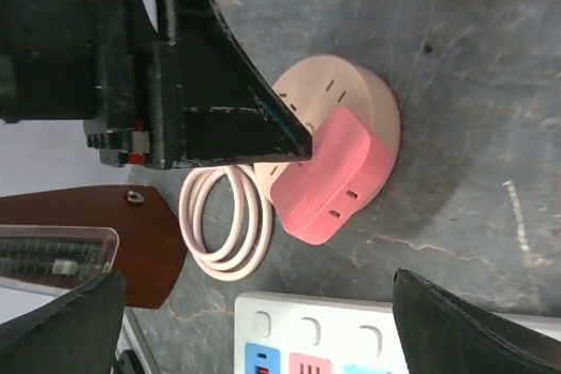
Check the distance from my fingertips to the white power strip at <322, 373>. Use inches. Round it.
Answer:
6 inches
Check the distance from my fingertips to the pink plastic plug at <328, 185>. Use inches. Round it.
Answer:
4 inches
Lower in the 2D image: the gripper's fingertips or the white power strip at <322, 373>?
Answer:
the white power strip at <322, 373>
